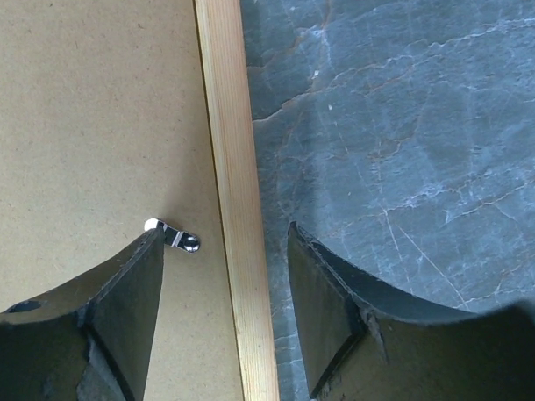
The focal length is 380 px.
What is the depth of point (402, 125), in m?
0.157
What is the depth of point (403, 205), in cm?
16.4
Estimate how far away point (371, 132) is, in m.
0.157
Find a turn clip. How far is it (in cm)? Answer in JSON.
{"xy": [178, 238], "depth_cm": 16.2}
